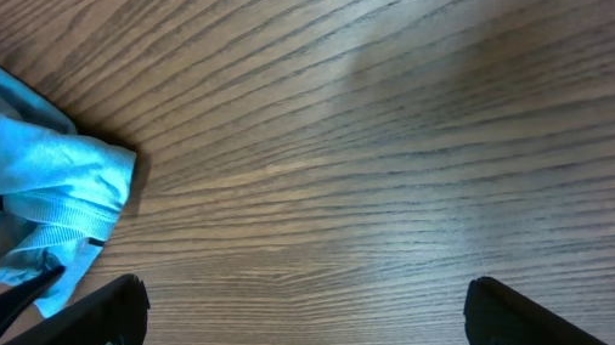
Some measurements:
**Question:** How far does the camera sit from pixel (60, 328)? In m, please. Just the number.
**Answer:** 0.066

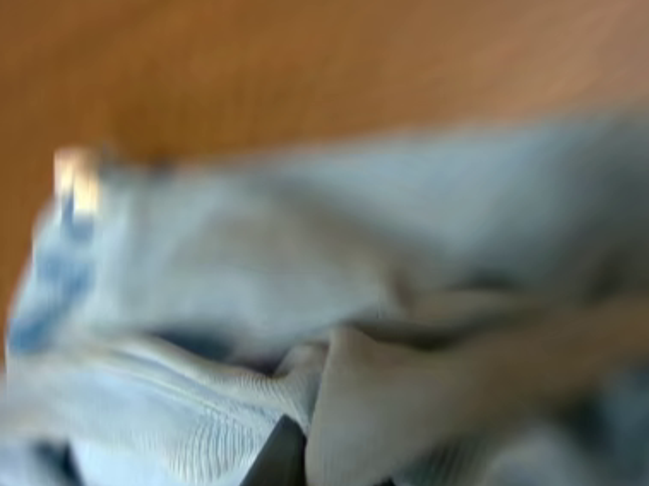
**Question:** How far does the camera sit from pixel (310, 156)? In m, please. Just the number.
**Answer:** 0.186

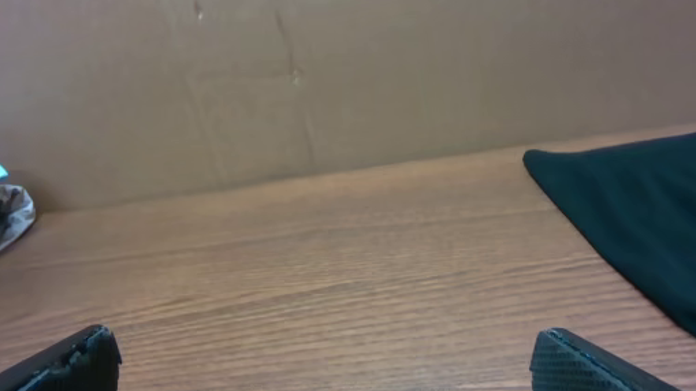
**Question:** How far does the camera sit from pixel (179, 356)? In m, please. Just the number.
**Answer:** 0.363

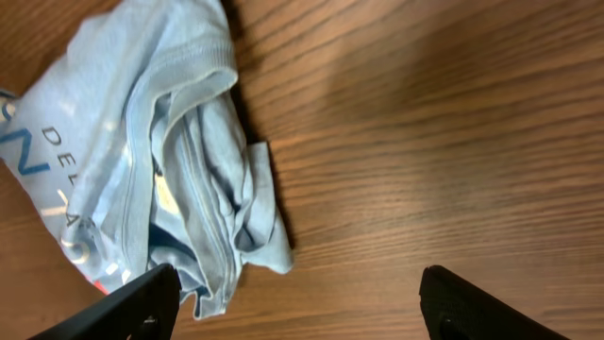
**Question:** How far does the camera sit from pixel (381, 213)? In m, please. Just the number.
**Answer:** 0.210

